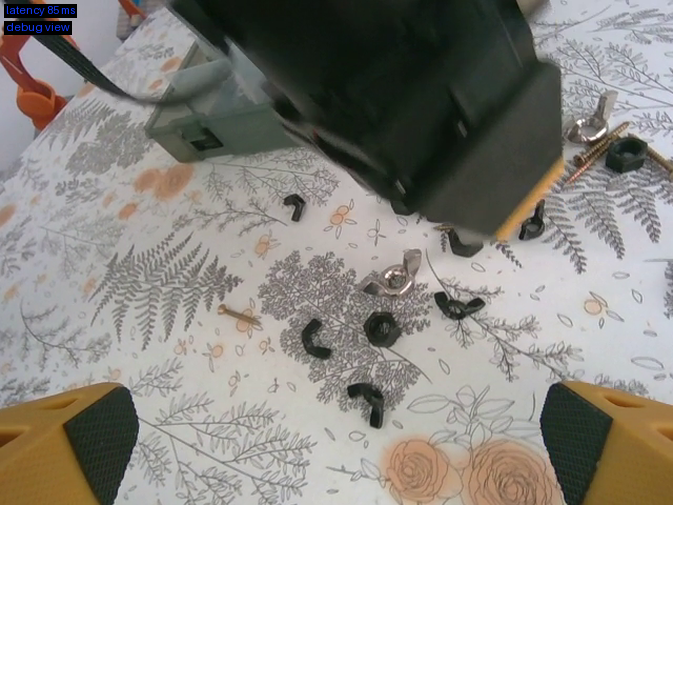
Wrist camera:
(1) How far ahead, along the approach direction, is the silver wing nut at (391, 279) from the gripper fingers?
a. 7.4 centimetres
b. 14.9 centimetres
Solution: b
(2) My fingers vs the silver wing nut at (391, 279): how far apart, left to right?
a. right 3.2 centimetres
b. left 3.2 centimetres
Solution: a
